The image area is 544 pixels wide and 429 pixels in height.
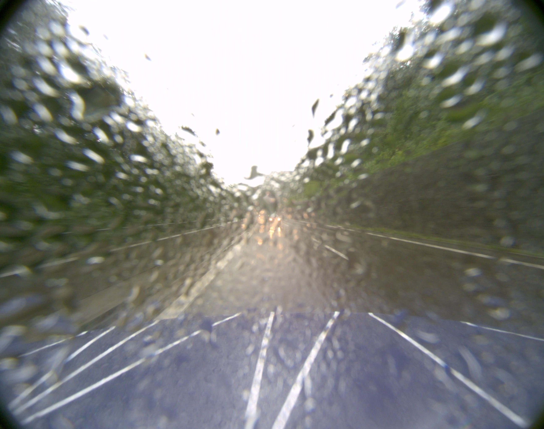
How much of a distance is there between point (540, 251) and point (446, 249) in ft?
7.27

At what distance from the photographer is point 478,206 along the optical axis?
7.67m

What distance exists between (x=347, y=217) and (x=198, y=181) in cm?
2450

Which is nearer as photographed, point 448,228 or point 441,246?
point 441,246

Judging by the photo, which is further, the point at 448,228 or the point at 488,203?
the point at 448,228

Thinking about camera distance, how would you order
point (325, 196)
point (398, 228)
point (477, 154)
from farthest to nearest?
point (325, 196)
point (398, 228)
point (477, 154)

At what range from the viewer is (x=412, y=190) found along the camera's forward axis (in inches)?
466

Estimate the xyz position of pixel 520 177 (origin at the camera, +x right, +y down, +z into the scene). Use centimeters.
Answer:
(863, -135, 667)

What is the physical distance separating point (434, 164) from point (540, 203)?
5546 mm

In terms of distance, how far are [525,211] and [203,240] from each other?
38.9 ft

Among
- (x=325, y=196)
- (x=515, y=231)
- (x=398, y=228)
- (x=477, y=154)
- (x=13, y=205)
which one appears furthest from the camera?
(x=325, y=196)

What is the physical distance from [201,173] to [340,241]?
3234 cm

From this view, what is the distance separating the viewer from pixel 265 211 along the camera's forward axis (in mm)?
9712

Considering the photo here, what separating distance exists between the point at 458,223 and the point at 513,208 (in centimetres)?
187

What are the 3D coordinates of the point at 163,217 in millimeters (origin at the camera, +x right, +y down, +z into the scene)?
(-8448, 61, 14690)

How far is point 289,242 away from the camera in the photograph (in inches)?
379

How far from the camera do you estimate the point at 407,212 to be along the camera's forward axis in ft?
38.5

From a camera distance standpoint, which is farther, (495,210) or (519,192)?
(495,210)

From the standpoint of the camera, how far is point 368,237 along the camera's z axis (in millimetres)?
11529

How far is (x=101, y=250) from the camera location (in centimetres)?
727

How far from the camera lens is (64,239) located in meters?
7.24

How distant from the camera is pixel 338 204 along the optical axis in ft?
79.6

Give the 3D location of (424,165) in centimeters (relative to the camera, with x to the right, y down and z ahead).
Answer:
(916, -309, 1157)
